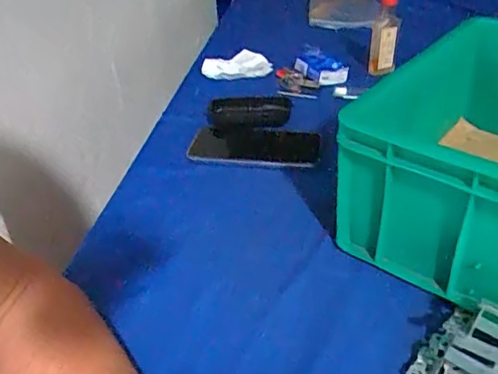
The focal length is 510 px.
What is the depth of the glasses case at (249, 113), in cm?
71.2
